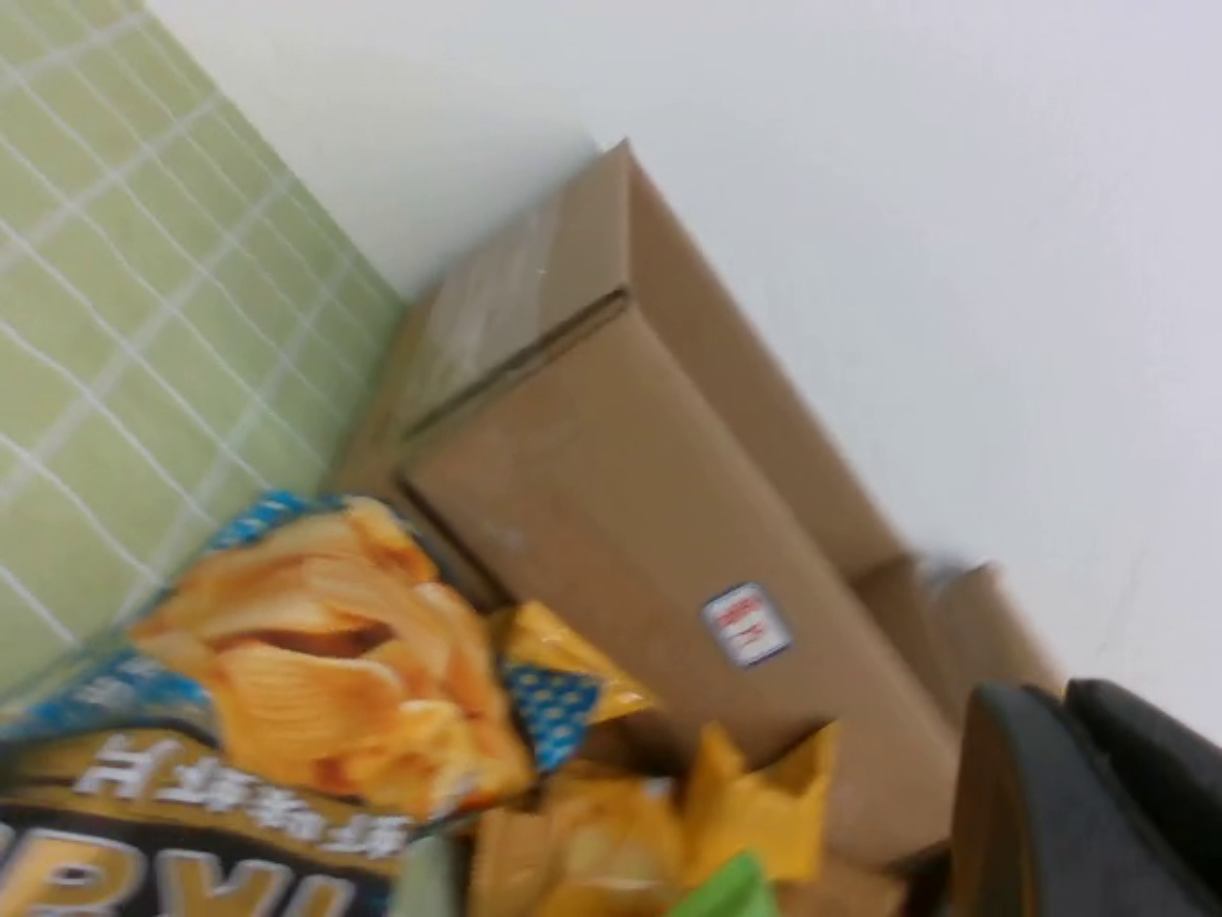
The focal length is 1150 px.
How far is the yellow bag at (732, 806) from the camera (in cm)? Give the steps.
Actual size ≈ 5.8 cm
Endpoints: (684, 806), (823, 806)
Size in the image = 823 - 684 = 139 px
Distance = focal length * actual size / size in the image = 1150 * 5.8 / 139 = 48.0 cm
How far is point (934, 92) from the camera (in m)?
0.60
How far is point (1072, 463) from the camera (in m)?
0.69
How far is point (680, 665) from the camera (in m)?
0.47
